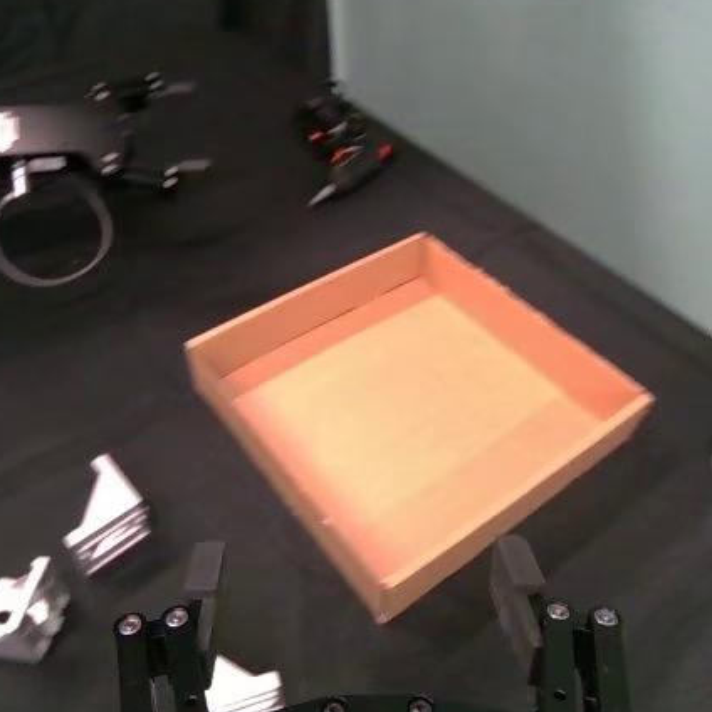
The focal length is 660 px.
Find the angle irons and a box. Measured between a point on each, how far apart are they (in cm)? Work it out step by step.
Angle irons: at (113, 516), depth ≈ 33.7 cm
Box: at (514, 513), depth ≈ 34.8 cm
Difference in the image plane ≈ 20.8 cm
Depth difference = 34.8 - 33.7 = 1.1 cm
Distance = √(difference in the image plane² + depth difference²) = √(20.8² + 1.1²) = 20.8 cm
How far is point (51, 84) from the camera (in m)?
0.778
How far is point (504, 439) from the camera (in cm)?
41.1
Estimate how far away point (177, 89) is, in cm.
50.5
